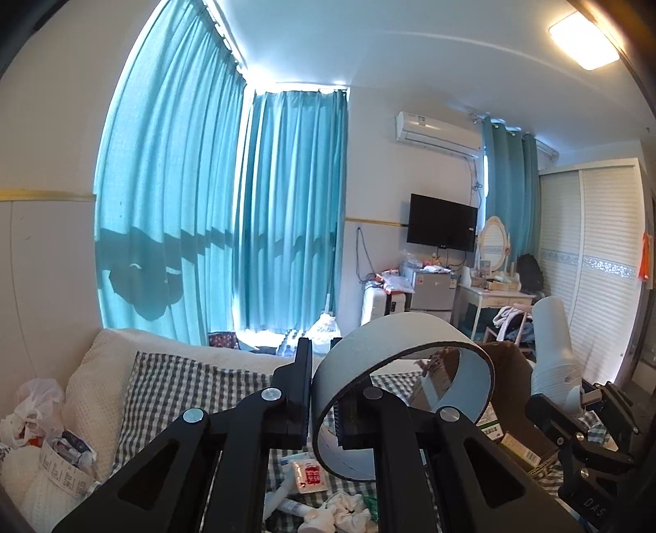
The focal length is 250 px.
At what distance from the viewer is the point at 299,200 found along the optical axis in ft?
7.009

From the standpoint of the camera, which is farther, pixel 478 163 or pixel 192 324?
pixel 478 163

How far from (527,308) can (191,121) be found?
94.56 inches

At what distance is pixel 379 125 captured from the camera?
6.320 ft

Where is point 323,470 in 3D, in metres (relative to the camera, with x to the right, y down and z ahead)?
(0.010, 0.317, 0.339)

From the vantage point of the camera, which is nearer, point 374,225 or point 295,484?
point 295,484

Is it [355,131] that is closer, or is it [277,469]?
[277,469]

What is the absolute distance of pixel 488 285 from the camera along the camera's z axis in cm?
187.8

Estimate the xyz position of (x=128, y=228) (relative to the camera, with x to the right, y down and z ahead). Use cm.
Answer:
(-73.4, -20.3, 76.6)

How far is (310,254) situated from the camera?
7.262 ft

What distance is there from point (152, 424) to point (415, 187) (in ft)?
7.618

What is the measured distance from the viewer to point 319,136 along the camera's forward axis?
79.15 inches

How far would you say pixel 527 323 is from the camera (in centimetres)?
133.0

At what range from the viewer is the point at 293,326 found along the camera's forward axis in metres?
2.346

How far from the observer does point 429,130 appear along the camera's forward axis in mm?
1774

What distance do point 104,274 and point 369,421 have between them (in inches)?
38.53

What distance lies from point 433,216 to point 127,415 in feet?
7.589
